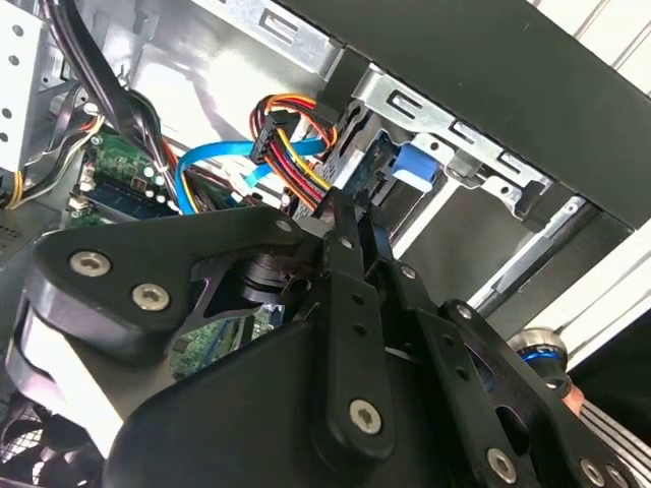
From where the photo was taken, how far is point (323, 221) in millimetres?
135

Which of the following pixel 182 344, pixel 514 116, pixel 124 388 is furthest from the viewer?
pixel 182 344

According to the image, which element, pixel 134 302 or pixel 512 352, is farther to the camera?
pixel 512 352

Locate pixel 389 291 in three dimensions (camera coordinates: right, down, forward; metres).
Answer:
(0.019, 0.015, 0.120)

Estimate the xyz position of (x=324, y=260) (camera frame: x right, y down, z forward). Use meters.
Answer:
(0.000, 0.005, 0.109)

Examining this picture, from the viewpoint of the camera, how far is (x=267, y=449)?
59mm

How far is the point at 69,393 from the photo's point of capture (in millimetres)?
65

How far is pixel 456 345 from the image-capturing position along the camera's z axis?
0.306ft

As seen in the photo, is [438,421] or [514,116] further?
[514,116]

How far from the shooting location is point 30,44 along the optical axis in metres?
0.13

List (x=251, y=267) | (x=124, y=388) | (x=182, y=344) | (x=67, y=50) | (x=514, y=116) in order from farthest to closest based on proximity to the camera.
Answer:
1. (x=182, y=344)
2. (x=67, y=50)
3. (x=514, y=116)
4. (x=251, y=267)
5. (x=124, y=388)

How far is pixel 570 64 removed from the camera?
0.401ft

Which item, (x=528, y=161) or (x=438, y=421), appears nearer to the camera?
(x=438, y=421)

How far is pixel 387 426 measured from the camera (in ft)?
0.21

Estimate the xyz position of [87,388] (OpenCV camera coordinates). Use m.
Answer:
(-0.037, 0.023, 0.062)

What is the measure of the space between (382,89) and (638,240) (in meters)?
0.36

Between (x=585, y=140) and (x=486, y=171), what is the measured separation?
0.112 ft

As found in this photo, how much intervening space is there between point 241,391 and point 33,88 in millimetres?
139

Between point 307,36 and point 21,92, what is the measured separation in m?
0.10

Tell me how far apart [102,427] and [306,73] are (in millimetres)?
272

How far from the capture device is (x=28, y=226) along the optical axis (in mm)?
315

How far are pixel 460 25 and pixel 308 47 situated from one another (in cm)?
4.5

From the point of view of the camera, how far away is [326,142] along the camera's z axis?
0.22m
